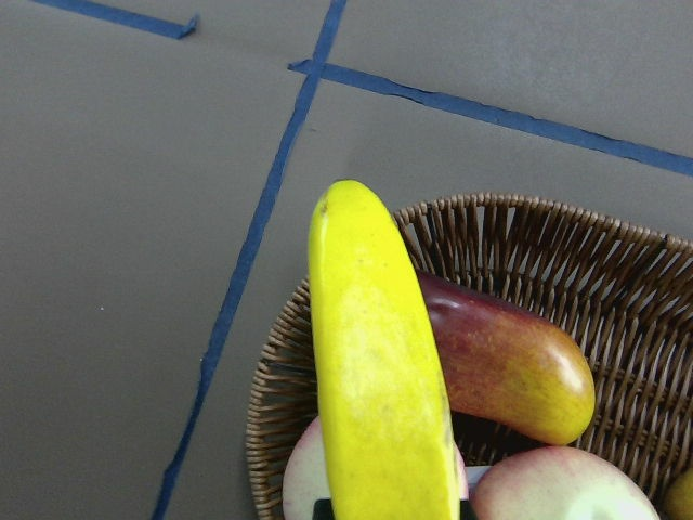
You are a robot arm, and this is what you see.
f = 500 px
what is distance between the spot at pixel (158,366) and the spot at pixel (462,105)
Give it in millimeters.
239
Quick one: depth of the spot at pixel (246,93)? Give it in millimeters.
315
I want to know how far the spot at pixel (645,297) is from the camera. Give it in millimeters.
251
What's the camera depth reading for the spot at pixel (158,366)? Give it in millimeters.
301
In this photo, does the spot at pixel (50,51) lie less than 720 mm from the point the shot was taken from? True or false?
True
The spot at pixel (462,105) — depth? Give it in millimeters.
295
